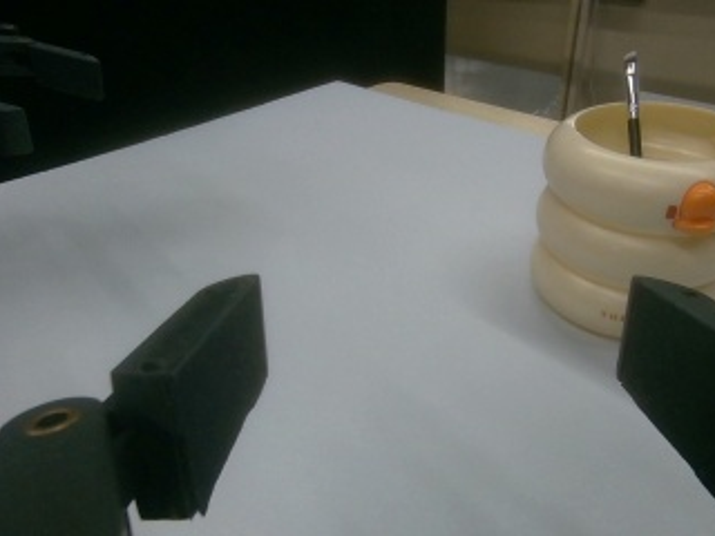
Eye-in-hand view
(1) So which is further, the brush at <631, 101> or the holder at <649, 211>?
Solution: That's the brush.
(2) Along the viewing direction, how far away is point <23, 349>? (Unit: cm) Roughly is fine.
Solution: Somewhere near 30 centimeters.
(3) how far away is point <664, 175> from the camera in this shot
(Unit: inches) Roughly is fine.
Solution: Close to 7 inches.
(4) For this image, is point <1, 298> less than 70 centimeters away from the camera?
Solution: Yes
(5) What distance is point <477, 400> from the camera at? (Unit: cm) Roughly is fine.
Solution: Somewhere near 23 centimeters.
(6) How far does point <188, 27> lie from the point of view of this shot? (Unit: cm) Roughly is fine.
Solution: About 96 centimeters from the camera.
